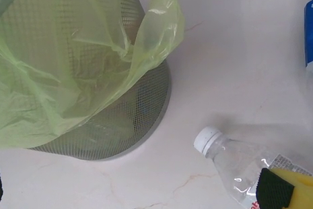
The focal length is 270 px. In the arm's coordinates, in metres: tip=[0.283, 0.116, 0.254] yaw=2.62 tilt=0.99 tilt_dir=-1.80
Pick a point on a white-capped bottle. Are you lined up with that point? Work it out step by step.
White-capped bottle: at (241, 173)
Going straight down, the gripper lands at: (215, 206)
Error right in the picture ≈ 0.033 m
Error up in the picture ≈ 0.026 m
Picture right, in the arm's axes = (cos(yaw), sin(yaw)) = (cos(2.62), sin(2.62)) = (-0.867, 0.498)
Picture up, in the arm's axes = (-sin(yaw), cos(yaw)) = (-0.498, -0.867)
Move = error right × picture right + error up × picture up = 0.033 × (-0.867, 0.498) + 0.026 × (-0.498, -0.867) = (-0.042, -0.006) m
Target = tip + move = (0.283, 0.116) + (-0.042, -0.006) = (0.241, 0.110) m
Distance to move = √((-0.042)² + (-0.006)²) = 0.042 m
Lined up (within 0.02 m)? 0.042 ≥ 0.02, so no
